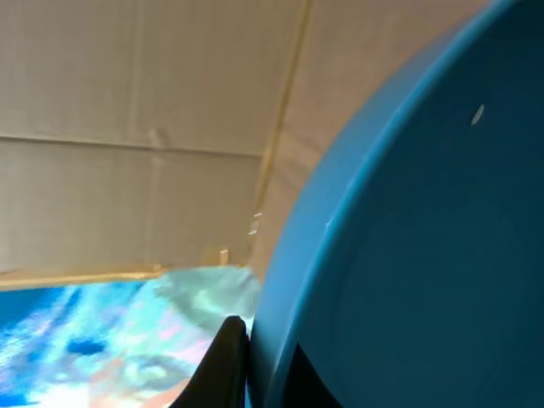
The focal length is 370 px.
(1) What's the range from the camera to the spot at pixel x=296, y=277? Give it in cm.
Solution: About 7 centimetres.
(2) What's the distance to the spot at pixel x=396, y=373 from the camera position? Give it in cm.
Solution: About 13 centimetres.
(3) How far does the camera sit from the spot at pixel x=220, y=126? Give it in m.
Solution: About 0.53 metres.
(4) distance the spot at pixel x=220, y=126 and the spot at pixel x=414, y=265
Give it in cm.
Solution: About 45 centimetres.
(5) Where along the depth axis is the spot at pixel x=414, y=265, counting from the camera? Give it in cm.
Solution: About 12 centimetres.
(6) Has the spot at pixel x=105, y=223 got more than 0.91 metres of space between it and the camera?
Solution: No.
